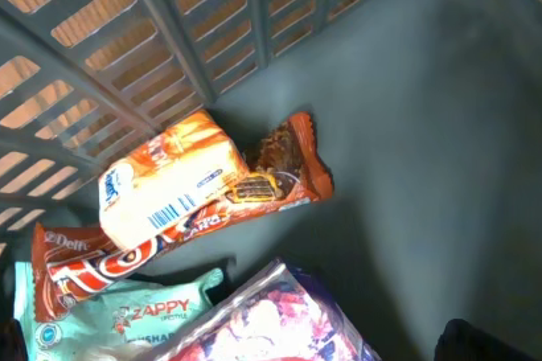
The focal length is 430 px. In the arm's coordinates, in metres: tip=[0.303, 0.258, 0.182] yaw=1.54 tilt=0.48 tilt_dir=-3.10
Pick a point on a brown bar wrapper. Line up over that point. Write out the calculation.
Brown bar wrapper: at (81, 262)
Where the gripper would land: (235, 255)
Error right in the image ≈ -0.078 m
Error up in the image ≈ 0.000 m
Image right, in the arm's axes = (cos(yaw), sin(yaw)) = (cos(1.54), sin(1.54)) = (0.031, 1.000)
Image up, in the arm's axes = (-sin(yaw), cos(yaw)) = (-1.000, 0.031)
Move = error right × image right + error up × image up = -0.078 × (0.031, 1.000) + 0.000 × (-1.000, 0.031) = (-0.002, -0.078) m
Target = tip + move = (0.303, 0.258) + (-0.002, -0.078) = (0.301, 0.180) m
Length of the move = √((-0.002)² + (-0.078)²) = 0.078 m
Lined up already (within 0.02 m)? 0.078 ≥ 0.02, so no
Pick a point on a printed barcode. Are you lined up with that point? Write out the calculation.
Printed barcode: at (168, 214)
Where the gripper would land: (235, 255)
Error right in the image ≈ -0.033 m
Error up in the image ≈ 0.025 m
Image right, in the arm's axes = (cos(yaw), sin(yaw)) = (cos(1.54), sin(1.54)) = (0.031, 1.000)
Image up, in the arm's axes = (-sin(yaw), cos(yaw)) = (-1.000, 0.031)
Move = error right × image right + error up × image up = -0.033 × (0.031, 1.000) + 0.025 × (-1.000, 0.031) = (-0.026, -0.032) m
Target = tip + move = (0.303, 0.258) + (-0.026, -0.032) = (0.277, 0.226) m
Length of the move = √((-0.026)² + (-0.032)²) = 0.041 m
Lined up (within 0.02 m)? 0.041 ≥ 0.02, so no
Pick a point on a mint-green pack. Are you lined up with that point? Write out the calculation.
Mint-green pack: at (127, 320)
Where the gripper would land: (235, 255)
Error right in the image ≈ -0.058 m
Error up in the image ≈ -0.034 m
Image right, in the arm's axes = (cos(yaw), sin(yaw)) = (cos(1.54), sin(1.54)) = (0.031, 1.000)
Image up, in the arm's axes = (-sin(yaw), cos(yaw)) = (-1.000, 0.031)
Move = error right × image right + error up × image up = -0.058 × (0.031, 1.000) + (-0.034) × (-1.000, 0.031) = (0.032, -0.059) m
Target = tip + move = (0.303, 0.258) + (0.032, -0.059) = (0.335, 0.199) m
Length of the move = √(0.032² + (-0.059)²) = 0.067 m
Lined up (within 0.02 m)? 0.067 ≥ 0.02, so no
